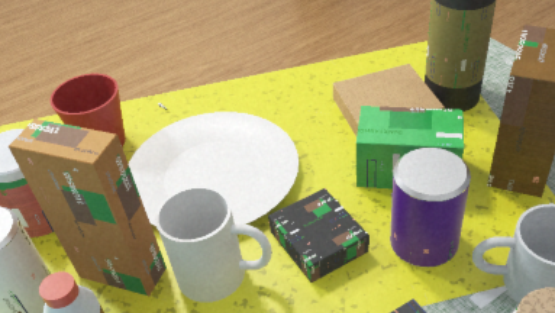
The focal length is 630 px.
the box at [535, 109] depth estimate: 641 mm.
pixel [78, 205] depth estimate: 589 mm.
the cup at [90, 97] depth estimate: 853 mm.
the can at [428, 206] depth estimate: 589 mm.
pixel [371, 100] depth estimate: 829 mm.
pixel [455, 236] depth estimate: 633 mm.
